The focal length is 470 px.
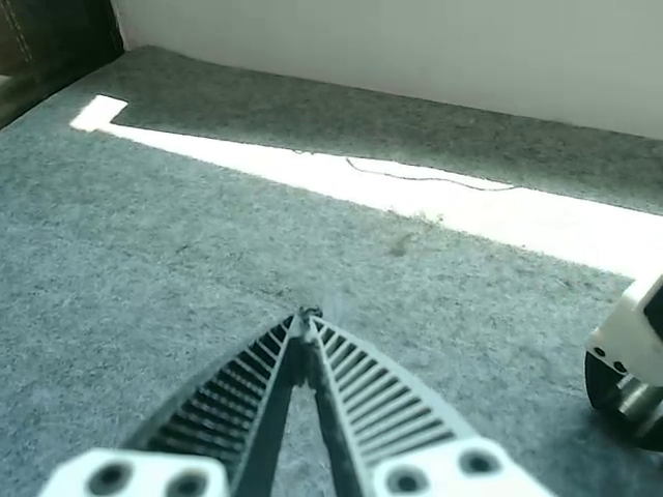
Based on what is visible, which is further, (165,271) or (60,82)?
(60,82)

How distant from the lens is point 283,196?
0.396m

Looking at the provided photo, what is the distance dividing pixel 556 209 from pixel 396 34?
236mm

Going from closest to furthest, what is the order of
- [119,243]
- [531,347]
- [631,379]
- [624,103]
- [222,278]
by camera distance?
[631,379] → [531,347] → [222,278] → [119,243] → [624,103]

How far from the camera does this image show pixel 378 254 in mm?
348

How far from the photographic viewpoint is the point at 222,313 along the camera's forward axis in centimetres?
31.4

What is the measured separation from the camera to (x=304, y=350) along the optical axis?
0.124 meters

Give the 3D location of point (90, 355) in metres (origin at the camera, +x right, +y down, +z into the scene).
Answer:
(-0.151, 0.068, 0.294)

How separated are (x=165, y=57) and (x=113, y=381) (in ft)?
1.435

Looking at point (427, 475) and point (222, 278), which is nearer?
point (427, 475)

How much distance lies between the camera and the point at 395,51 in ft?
1.581

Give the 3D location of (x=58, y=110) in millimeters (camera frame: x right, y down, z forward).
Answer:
(-291, -146, 500)

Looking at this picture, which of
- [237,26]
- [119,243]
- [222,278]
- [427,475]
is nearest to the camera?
[427,475]

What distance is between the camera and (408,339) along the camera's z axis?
0.296 m

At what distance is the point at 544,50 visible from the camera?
16.98 inches

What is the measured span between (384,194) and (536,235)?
123 mm

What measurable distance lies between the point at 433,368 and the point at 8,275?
0.307 metres

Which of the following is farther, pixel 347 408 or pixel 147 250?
pixel 147 250

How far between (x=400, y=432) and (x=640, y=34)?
1.477ft

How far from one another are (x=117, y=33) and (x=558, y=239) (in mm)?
563

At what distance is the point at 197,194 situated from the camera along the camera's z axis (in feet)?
1.312

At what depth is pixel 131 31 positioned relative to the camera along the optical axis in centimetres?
58.9

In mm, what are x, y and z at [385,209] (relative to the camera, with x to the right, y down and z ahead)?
(44, -31, 381)
